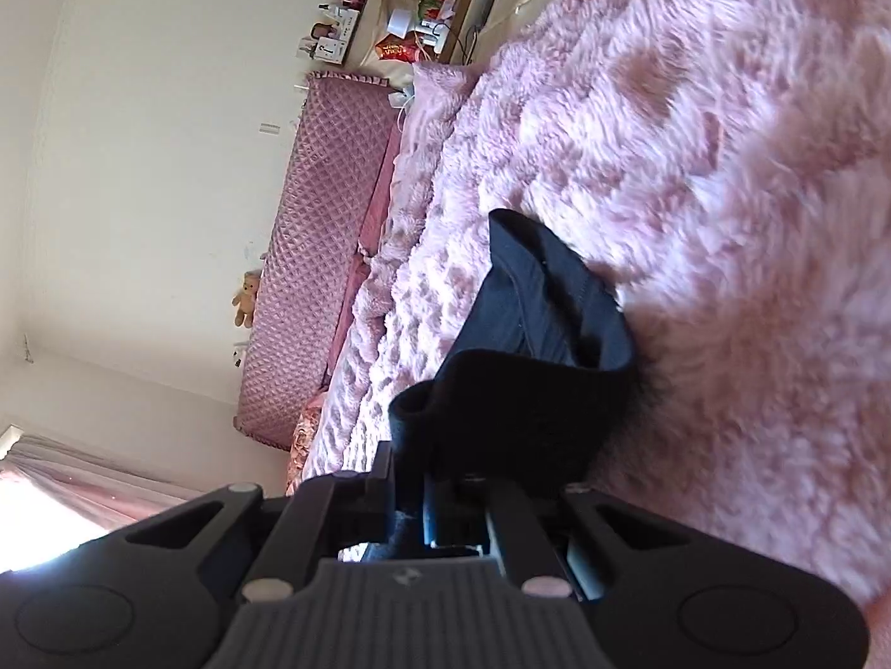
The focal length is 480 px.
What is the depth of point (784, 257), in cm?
10.8
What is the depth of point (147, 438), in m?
2.335
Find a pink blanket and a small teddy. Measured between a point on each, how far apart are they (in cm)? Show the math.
Pink blanket: at (712, 124), depth ≈ 14.2 cm
Small teddy: at (250, 282), depth ≈ 255.9 cm
Offset across the image ≈ 104.1 cm
Depth offset = 255.9 - 14.2 = 241.7 cm
Distance = sqrt(offset across the image^2 + depth offset^2) = sqrt(104.1^2 + 241.7^2) = 263.2 cm
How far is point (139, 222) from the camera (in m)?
2.364
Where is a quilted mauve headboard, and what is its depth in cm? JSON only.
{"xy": [345, 124], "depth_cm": 200.6}
